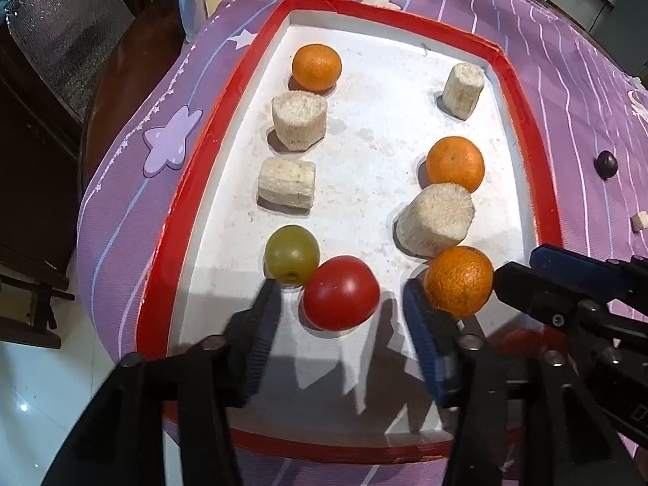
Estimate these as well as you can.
If the robot exchanged the positions of the mandarin at <457, 279> and the grape at <291, 253>, would the mandarin at <457, 279> appear on the right or left of the grape at <291, 253>?
Left.
Is the mandarin at <457, 279> closer to the image's left edge than to its right edge?
No.
